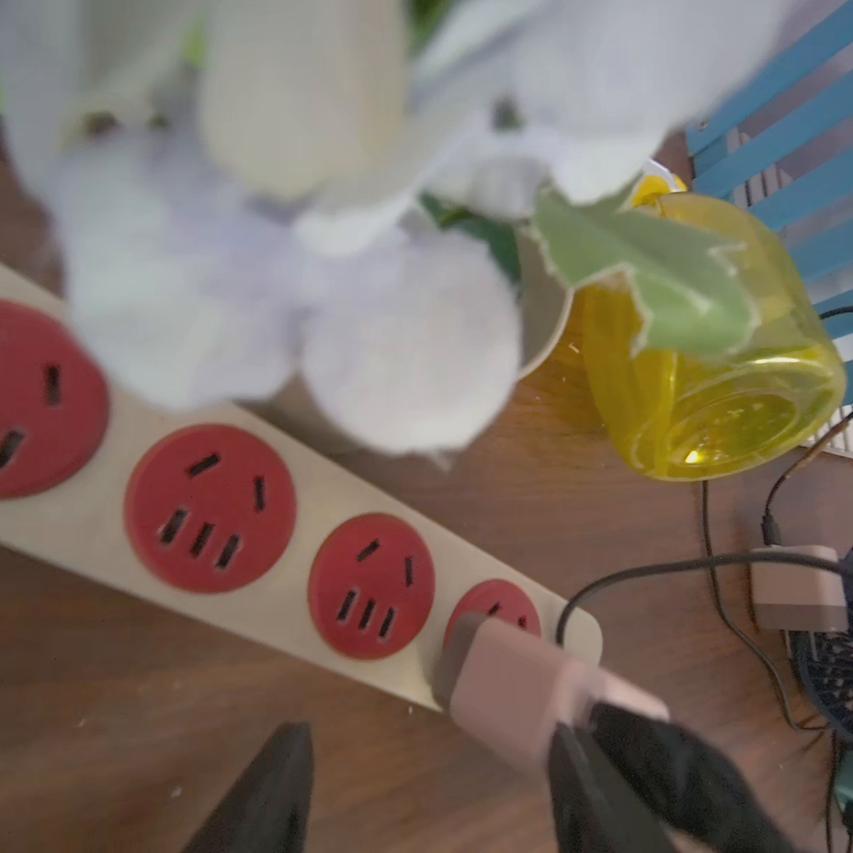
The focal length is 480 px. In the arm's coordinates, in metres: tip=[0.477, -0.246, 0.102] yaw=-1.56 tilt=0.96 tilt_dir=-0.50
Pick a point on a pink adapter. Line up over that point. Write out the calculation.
Pink adapter: at (512, 687)
Going straight down, the gripper lands at: (294, 686)
Offset right in the image ≈ 0.038 m
Offset up in the image ≈ 0.003 m
Image right, in the arm's axes = (cos(yaw), sin(yaw)) = (cos(-1.56), sin(-1.56)) = (0.011, -1.000)
Image up, in the arm's axes = (-sin(yaw), cos(yaw)) = (1.000, 0.011)
Move = offset right × image right + offset up × image up = 0.038 × (0.011, -1.000) + 0.003 × (1.000, 0.011) = (0.003, -0.038) m
New position = tip + move = (0.477, -0.246) + (0.003, -0.038) = (0.480, -0.284) m
Distance to move = √(0.003² + (-0.038)²) = 0.038 m
Lined up to begin with (within 0.02 m)? 0.038 ≥ 0.02, so no
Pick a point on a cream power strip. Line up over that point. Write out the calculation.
Cream power strip: at (98, 510)
Going straight down, the gripper lands at: (294, 686)
Offset right in the image ≈ -0.061 m
Offset up in the image ≈ 0.041 m
Image right, in the arm's axes = (cos(yaw), sin(yaw)) = (cos(-1.56), sin(-1.56)) = (0.011, -1.000)
Image up, in the arm's axes = (-sin(yaw), cos(yaw)) = (1.000, 0.011)
Move = offset right × image right + offset up × image up = -0.061 × (0.011, -1.000) + 0.041 × (1.000, 0.011) = (0.040, 0.061) m
New position = tip + move = (0.477, -0.246) + (0.040, 0.061) = (0.517, -0.185) m
Distance to move = √(0.040² + 0.061²) = 0.073 m
Lined up to begin with (within 0.02 m)? 0.073 ≥ 0.02, so no
